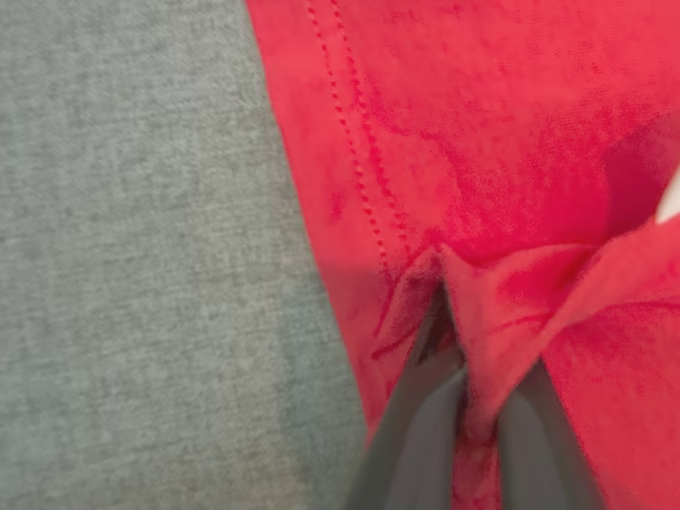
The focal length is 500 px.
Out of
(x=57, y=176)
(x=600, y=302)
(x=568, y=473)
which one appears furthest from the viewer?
(x=57, y=176)

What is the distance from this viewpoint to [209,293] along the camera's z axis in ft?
0.34

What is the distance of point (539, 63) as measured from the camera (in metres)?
0.10

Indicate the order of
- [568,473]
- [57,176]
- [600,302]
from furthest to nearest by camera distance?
[57,176] → [600,302] → [568,473]

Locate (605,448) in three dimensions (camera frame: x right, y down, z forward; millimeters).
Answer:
(55, 41, 94)

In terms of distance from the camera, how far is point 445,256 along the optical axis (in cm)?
9.5

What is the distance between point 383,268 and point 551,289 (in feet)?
0.11

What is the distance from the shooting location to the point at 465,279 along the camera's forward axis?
9.0 centimetres

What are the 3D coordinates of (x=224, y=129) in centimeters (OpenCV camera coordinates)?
(-2.2, -2.5, 10.6)

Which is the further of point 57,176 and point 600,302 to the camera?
point 57,176

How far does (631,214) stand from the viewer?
0.313ft

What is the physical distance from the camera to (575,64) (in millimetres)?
99

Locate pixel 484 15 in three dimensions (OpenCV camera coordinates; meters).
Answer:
(0.030, -0.051, 0.102)

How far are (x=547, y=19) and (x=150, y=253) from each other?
0.10 m

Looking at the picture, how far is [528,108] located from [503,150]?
1.1 cm

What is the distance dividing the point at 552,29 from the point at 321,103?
52mm

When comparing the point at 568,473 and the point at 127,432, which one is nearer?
the point at 568,473

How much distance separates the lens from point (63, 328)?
10.7 cm

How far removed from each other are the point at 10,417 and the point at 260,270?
0.06 meters

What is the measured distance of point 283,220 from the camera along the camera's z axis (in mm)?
103

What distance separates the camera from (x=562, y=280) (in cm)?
9.2

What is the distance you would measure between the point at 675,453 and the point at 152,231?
11.7 centimetres

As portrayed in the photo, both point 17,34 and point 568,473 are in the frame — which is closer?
point 568,473
